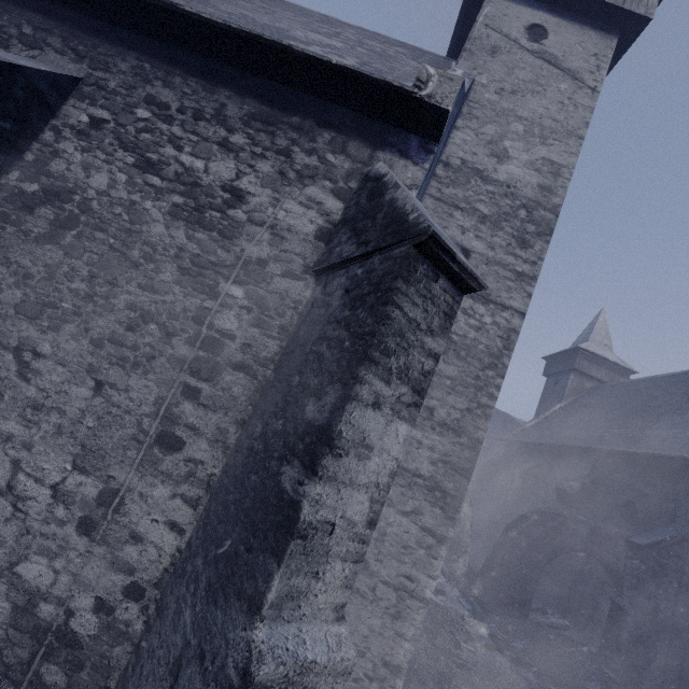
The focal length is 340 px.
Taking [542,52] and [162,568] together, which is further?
[542,52]

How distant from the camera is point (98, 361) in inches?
134

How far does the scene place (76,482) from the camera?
3.15 meters

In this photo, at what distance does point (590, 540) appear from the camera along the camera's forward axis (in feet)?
38.6

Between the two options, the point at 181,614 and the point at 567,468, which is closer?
the point at 181,614

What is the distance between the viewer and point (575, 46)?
7535mm

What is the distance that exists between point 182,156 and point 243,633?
449 cm

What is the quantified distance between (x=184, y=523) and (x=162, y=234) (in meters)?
2.94

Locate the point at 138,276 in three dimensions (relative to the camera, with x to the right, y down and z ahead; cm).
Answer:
(-217, -72, 363)

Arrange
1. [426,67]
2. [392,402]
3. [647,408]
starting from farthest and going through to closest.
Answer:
1. [647,408]
2. [426,67]
3. [392,402]

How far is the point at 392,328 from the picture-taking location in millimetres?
2244

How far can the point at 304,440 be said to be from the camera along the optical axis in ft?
7.51

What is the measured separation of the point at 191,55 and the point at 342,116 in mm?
2103

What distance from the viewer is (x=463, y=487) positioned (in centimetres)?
550

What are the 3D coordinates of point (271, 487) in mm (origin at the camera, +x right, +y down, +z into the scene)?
(-497, 975, 2355)

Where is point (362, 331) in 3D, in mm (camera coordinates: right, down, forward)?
(120, -91, 2322)

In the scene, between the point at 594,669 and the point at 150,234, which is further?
the point at 594,669

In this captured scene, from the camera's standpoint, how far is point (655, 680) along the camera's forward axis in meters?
9.80

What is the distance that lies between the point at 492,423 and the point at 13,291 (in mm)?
37112

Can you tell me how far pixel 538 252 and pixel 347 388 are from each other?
593cm

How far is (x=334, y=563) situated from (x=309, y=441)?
0.73 m

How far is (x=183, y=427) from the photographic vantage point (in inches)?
129

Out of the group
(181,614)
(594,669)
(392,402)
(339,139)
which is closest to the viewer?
(392,402)
